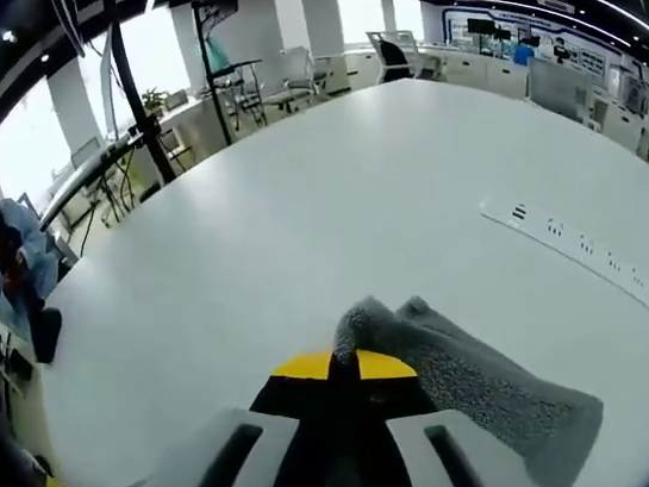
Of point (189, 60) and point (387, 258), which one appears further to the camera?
point (189, 60)

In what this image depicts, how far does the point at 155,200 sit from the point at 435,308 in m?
0.442

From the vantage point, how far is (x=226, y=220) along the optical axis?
0.268m

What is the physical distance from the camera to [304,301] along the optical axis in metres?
0.176

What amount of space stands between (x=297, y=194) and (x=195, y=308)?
16.0 cm

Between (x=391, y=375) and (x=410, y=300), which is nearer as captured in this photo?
(x=391, y=375)

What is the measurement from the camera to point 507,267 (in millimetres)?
157

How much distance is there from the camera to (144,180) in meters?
1.872

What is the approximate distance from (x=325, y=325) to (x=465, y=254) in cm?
11.9

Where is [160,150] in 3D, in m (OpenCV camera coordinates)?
(-0.440, -0.243, 0.532)

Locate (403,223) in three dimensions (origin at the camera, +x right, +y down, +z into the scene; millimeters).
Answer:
(69, -18, 213)

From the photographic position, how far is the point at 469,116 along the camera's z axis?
385mm

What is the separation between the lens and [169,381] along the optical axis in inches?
5.61

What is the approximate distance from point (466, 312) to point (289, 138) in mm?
383

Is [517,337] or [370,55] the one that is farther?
[370,55]

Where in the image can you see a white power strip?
[581, 260]

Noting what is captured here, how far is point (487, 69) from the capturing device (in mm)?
1470

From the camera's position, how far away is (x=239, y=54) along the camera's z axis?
3175 millimetres
